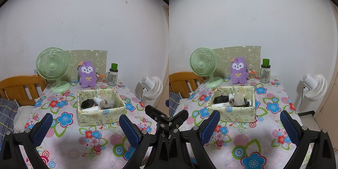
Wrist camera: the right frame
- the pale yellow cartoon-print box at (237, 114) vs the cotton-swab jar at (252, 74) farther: The cotton-swab jar.
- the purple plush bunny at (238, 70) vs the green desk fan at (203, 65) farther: The purple plush bunny.
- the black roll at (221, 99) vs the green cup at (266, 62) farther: The green cup.
